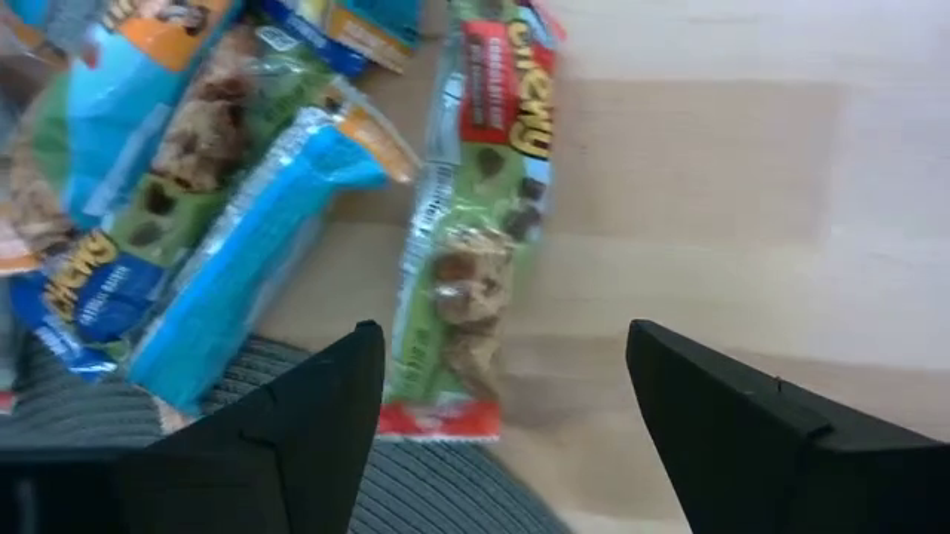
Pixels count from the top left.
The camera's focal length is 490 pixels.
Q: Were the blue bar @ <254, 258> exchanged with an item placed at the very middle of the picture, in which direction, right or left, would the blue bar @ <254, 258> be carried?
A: right
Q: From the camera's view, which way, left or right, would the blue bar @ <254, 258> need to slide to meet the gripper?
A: right
